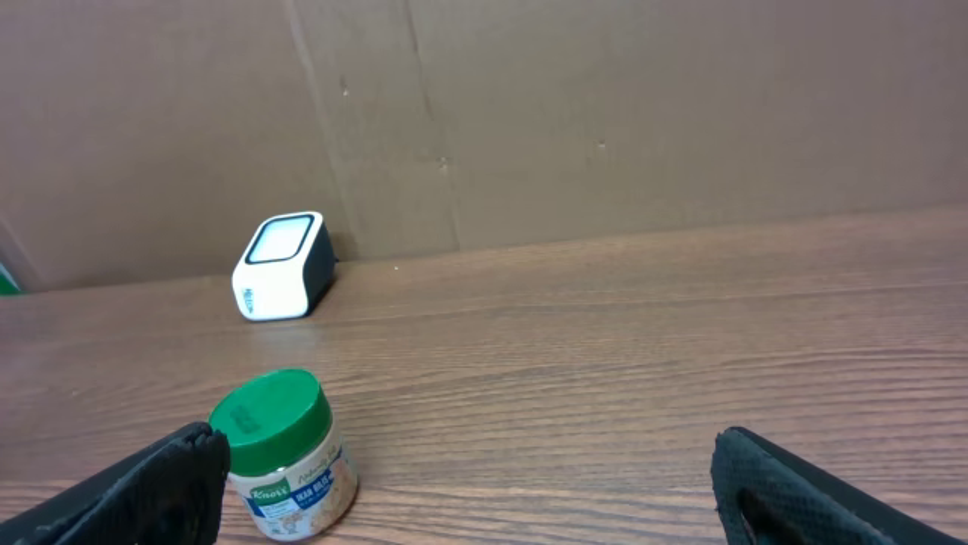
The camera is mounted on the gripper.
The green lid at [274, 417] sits 223 mm from the gripper's fingertips.
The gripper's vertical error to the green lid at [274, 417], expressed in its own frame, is 120 mm down.
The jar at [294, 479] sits 224 mm from the gripper's fingertips.
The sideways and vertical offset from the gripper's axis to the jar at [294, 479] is 105 mm left and 150 mm down.
